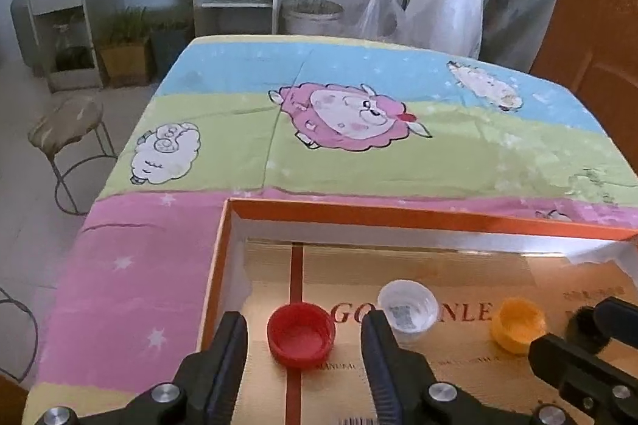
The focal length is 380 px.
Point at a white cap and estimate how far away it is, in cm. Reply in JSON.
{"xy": [408, 302], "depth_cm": 17.6}
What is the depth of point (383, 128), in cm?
29.6
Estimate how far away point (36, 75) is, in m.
1.547
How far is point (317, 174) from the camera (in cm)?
25.2
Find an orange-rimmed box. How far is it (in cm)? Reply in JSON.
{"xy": [433, 218], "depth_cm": 19.3}
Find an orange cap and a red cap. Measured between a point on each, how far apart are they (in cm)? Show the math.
Orange cap: pixel (518, 323), depth ≈ 17.2 cm
Red cap: pixel (300, 337), depth ≈ 16.6 cm
Gap across the image ≈ 11.6 cm
Depth gap = 17.2 − 16.6 = 0.6 cm
Straight-line distance = √(gap across the image² + depth gap²) = √(11.6² + 0.6²) = 11.6 cm
